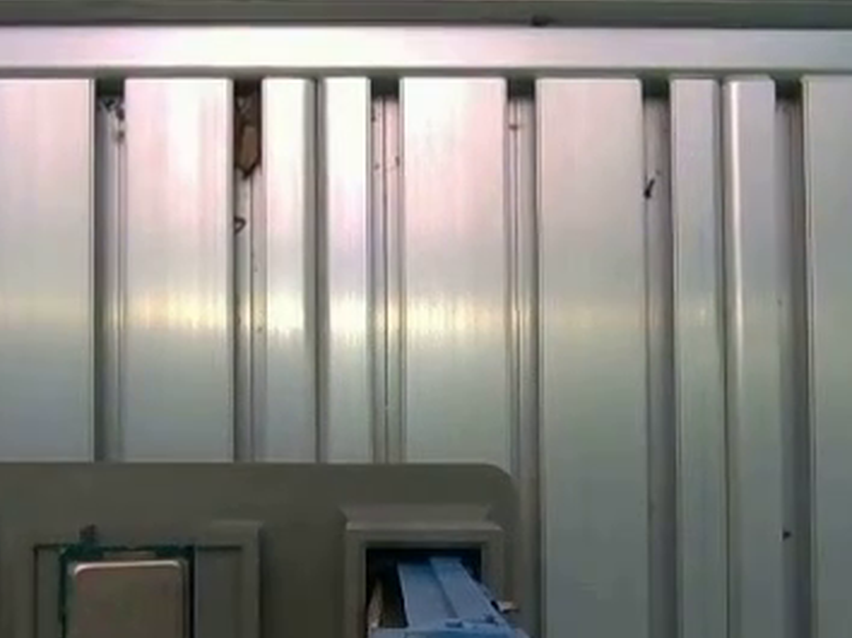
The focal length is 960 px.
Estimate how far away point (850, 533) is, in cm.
28.0
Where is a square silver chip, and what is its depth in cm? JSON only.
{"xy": [123, 624], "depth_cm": 25.6}
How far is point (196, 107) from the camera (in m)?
0.278
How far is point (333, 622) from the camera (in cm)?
26.7
